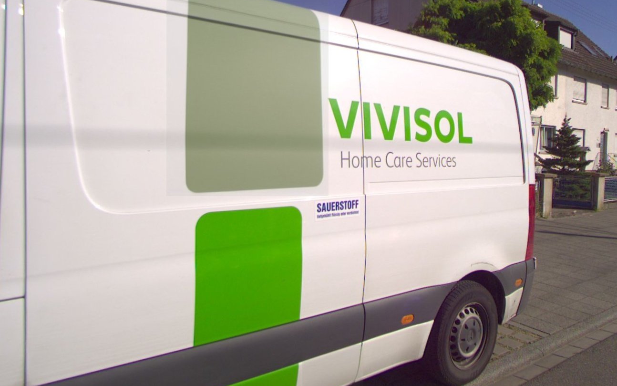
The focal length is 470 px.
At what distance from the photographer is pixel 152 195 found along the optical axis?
1.95 metres

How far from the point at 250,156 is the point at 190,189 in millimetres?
305

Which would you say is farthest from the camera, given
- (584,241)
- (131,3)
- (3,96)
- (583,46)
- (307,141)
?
(583,46)

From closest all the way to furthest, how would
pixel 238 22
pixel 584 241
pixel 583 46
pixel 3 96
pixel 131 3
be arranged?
1. pixel 3 96
2. pixel 131 3
3. pixel 238 22
4. pixel 584 241
5. pixel 583 46

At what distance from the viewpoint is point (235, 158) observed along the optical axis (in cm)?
218

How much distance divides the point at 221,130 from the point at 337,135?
25.8 inches

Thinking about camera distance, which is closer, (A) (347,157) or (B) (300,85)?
(B) (300,85)

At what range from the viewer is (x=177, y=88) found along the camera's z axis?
2.02 m

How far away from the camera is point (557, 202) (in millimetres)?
13251

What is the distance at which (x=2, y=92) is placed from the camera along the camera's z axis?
167cm

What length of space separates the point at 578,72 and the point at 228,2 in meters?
26.2

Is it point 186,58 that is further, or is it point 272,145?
point 272,145

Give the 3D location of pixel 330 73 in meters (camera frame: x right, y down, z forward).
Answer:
(0.12, -0.61, 2.48)

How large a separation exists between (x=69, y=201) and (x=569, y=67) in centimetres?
2582

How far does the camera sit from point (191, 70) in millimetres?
2053

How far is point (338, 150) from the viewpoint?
2.49m

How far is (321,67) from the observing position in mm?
2457

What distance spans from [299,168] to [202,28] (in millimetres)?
753

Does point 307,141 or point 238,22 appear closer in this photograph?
point 238,22

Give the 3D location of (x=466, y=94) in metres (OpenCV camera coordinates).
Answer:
(1.07, -0.65, 3.11)

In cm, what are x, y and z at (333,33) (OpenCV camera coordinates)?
(13, -82, 247)

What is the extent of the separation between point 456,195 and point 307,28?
140cm

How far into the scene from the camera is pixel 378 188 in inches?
103
